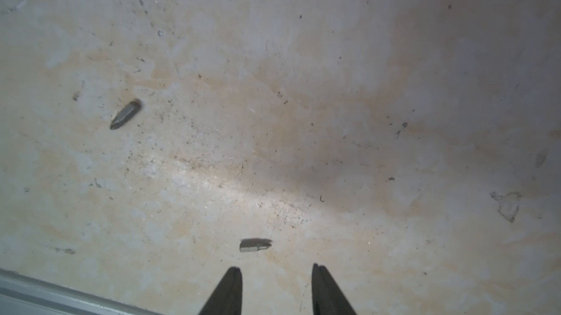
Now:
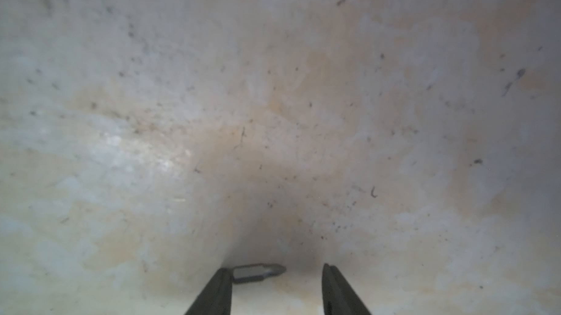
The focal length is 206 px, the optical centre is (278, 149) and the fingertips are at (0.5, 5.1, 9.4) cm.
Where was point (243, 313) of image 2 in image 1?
[248, 275]
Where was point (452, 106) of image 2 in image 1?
[362, 146]
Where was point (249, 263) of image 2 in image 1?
[250, 238]
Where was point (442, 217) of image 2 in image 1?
[375, 216]
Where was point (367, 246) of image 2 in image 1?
[324, 234]
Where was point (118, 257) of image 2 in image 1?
[181, 232]
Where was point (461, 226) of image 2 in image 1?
[392, 223]
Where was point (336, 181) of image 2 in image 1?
[296, 191]
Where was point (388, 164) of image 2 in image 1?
[327, 181]
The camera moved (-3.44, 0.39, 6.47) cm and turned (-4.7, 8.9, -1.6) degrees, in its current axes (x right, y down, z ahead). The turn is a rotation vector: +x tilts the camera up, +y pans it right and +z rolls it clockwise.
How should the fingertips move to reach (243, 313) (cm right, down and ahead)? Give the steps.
Match in image 1: (248, 275)
Lens distortion: small
Corrected for the turn = (248, 275) rotated by (4.7, -8.9, 1.6) degrees = (213, 256)
Parallax in y = 256 − 313 = -57 px
Pixels from centre = 256 − 149 = 107 px
Depth = (focal length × move down − pixels from centre × move ahead) ÷ parallax = (206 × 0.39 − 107 × 6.47) ÷ (-57) = (80.34 − 692.29) ÷ (-57) = -611.95 ÷ (-57) = 10.7 cm
Right of the camera ≈ -1.8 cm
Down from the camera ≈ 7.9 cm
From the fingertips = (right, down, depth) − fingertips = (-1.8, 7.9, 10.7) − (0.5, 5.1, 9.4) = (-2.3, 2.8, 1.3) cm
If I closed now, would that point be between the fingertips? no
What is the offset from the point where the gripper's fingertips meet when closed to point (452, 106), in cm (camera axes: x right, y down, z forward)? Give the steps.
Match in image 1: (362, 146)
Lens distortion: small
Corrected for the turn = (362, 146) rotated by (4.7, -8.9, 1.6) degrees = (327, 131)
Parallax in x = 327 − 452 = -125 px
Pixels from centre = 327 − 278 = 49 px
Depth = (focal length × move right − pixels from centre × move ahead) ÷ parallax = (206 × (-3.44) − 49 × 6.47) ÷ (-125) = (-708.64 − 317.03) ÷ (-125) = -1025.67 ÷ (-125) = 8.2 cm
Right of the camera = (x − centre x) × depth ÷ focal length = (452 − 278) × 8.2 ÷ 206 = 6.9 cm
Down from the camera = (y − centre y) × depth ÷ focal length = (106 − 149) × 8.2 ÷ 206 = -1.7 cm
From the fingertips = (right, down, depth) − fingertips = (6.9, -1.7, 8.2) − (0.5, 5.1, 9.4) = (6.4, -6.8, -1.2) cm
If I closed now, would that point be between the fingertips? no
